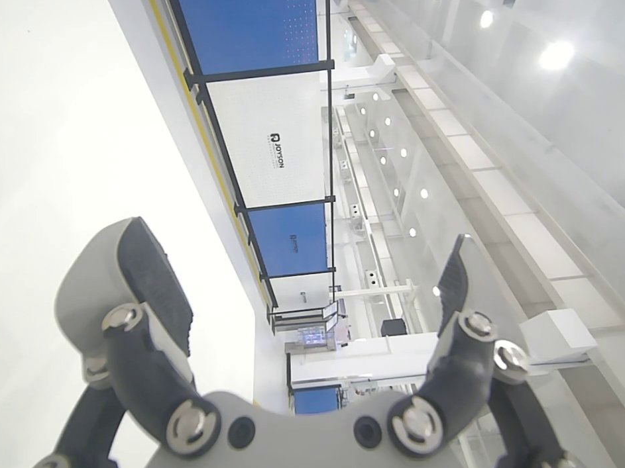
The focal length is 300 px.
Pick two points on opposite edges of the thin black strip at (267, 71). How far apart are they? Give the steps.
True size ~ 105.7 cm
Edge pixels: (191, 80), (334, 64)
Size in pixels = sqrt((334 - 191)**2 + (80 - 64)**2) = 144 px
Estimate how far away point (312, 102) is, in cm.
226.6
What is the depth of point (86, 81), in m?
0.311
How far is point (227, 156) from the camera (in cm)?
258.5
